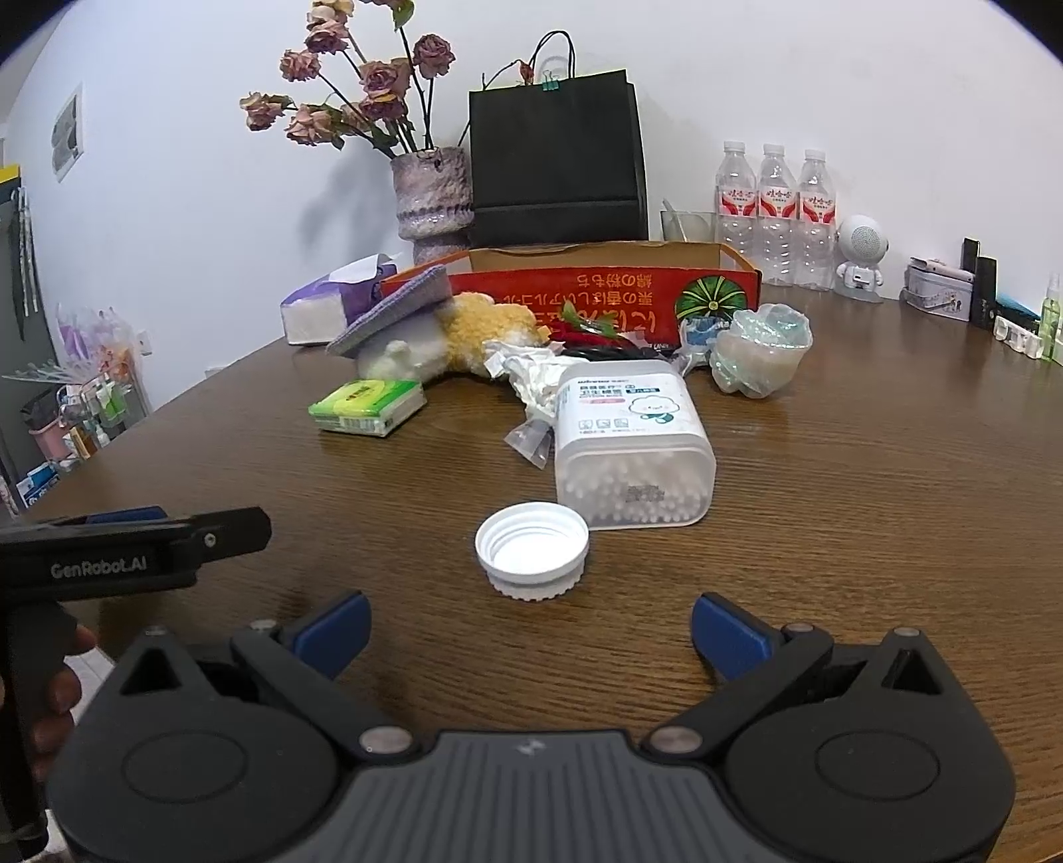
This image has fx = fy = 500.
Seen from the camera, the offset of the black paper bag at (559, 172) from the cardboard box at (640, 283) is 4.7 cm to the left, 28.9 cm up and 25.3 cm forward.
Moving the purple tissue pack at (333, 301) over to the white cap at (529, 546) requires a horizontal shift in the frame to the right.
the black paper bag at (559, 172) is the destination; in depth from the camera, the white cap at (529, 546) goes farther
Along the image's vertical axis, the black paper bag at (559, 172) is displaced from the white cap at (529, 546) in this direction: up.
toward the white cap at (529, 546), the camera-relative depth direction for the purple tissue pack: closer
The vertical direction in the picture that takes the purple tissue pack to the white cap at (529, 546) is down.
